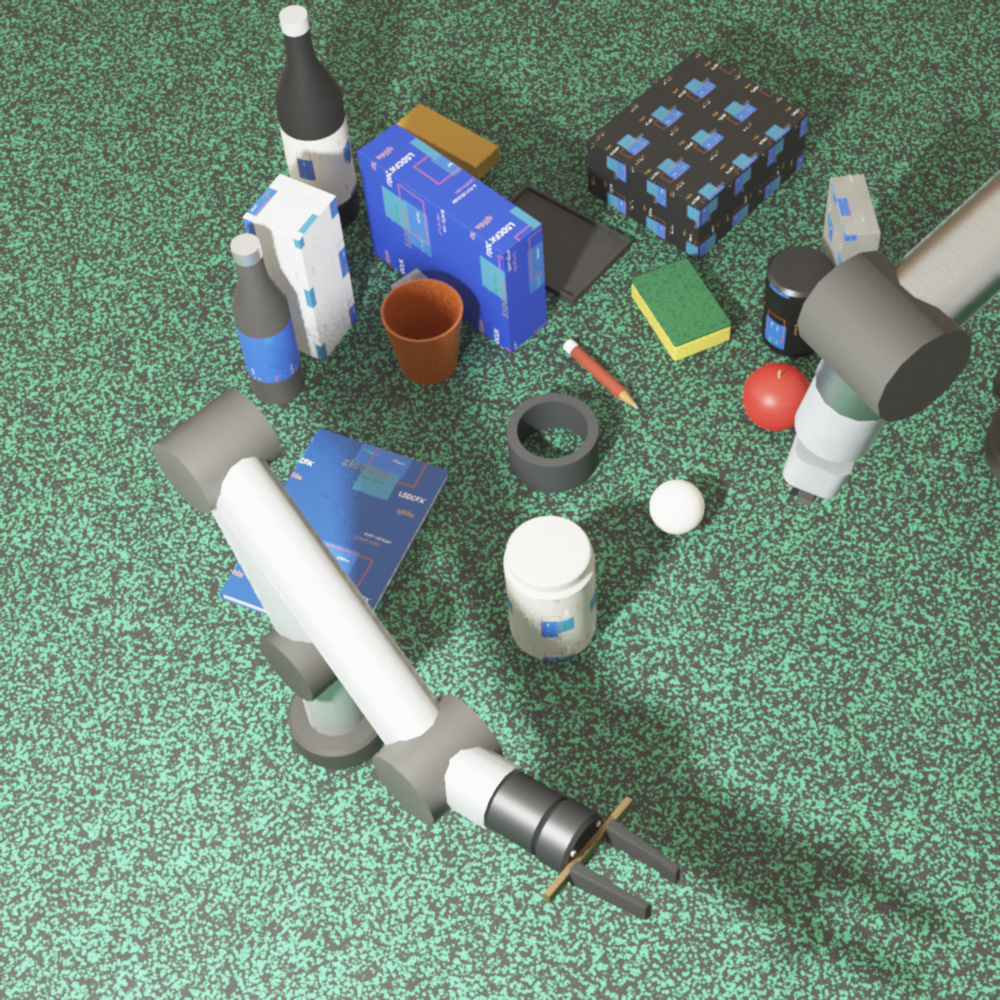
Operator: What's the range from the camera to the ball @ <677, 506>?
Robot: Maybe 1.97 m.
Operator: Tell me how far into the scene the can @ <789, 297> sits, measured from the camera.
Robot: 2.06 m, roughly.
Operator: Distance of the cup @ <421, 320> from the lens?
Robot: Depth: 2.16 m.
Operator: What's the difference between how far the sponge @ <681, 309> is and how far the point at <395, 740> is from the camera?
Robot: 0.58 m farther.
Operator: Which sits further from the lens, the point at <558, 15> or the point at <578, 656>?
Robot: The more distant is the point at <558, 15>.
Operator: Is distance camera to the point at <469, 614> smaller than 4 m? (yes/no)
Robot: yes
